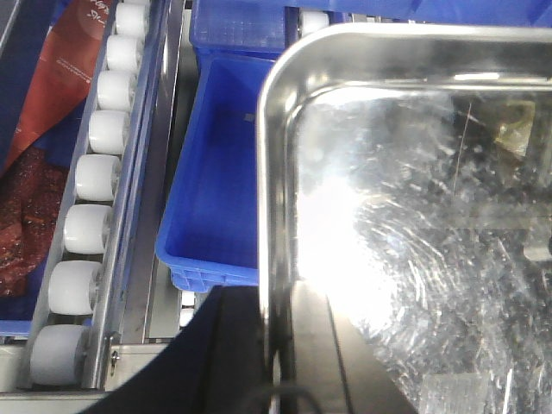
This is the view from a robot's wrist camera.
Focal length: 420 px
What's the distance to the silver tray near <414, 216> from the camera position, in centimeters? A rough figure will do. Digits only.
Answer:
16
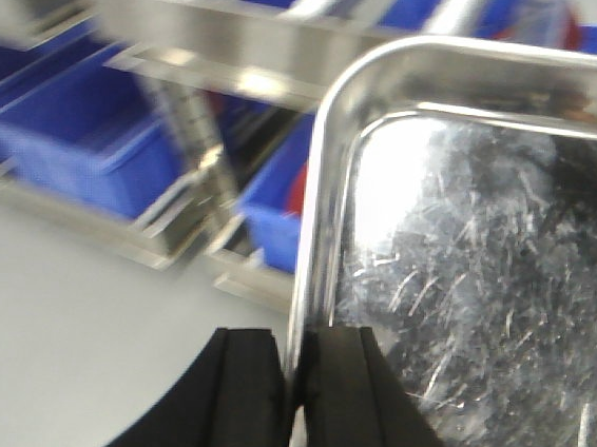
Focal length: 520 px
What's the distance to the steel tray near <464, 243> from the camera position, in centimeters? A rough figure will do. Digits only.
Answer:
17
